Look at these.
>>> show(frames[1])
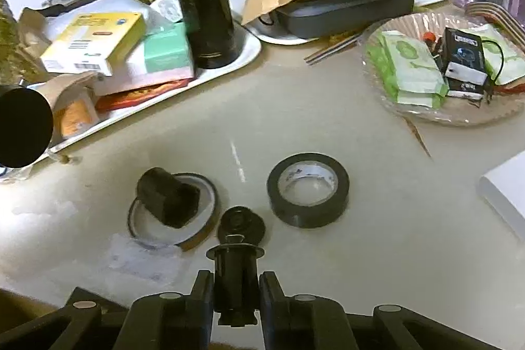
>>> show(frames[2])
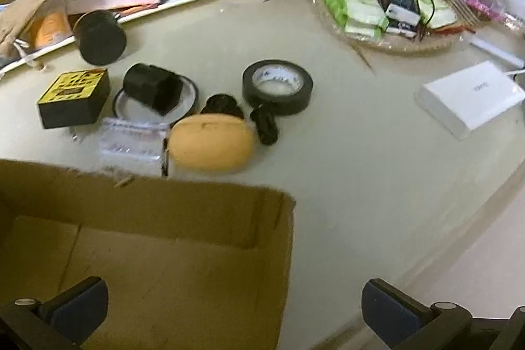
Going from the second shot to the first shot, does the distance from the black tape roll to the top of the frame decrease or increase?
Increase.
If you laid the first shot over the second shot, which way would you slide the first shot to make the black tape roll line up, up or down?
Up.
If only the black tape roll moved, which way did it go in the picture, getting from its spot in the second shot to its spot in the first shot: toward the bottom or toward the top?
Toward the bottom.
